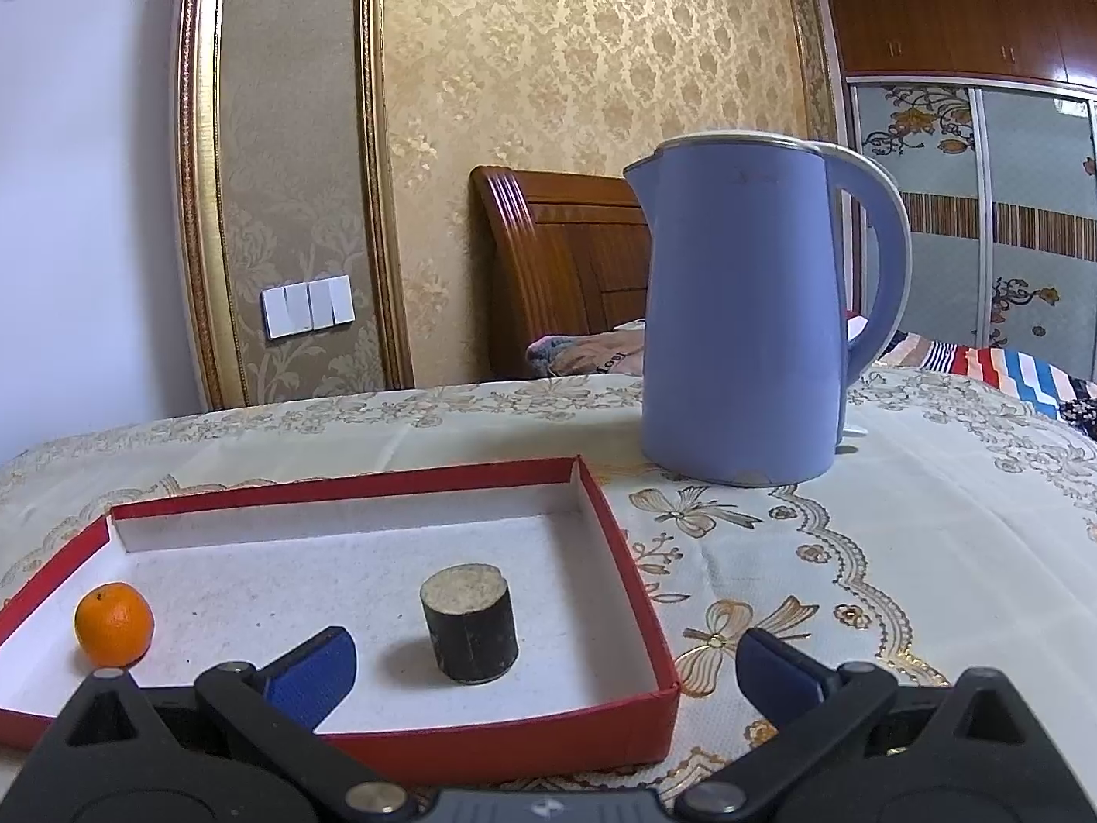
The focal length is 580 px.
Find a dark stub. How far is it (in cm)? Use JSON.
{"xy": [471, 624], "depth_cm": 20.0}
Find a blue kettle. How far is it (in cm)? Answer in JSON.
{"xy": [764, 311], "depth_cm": 33.1}
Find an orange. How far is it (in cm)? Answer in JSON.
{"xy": [113, 624], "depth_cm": 20.6}
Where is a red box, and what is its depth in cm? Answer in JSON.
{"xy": [500, 748], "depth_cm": 15.6}
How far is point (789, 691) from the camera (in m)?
0.099
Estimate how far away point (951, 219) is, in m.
2.403
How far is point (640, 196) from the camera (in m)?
0.364
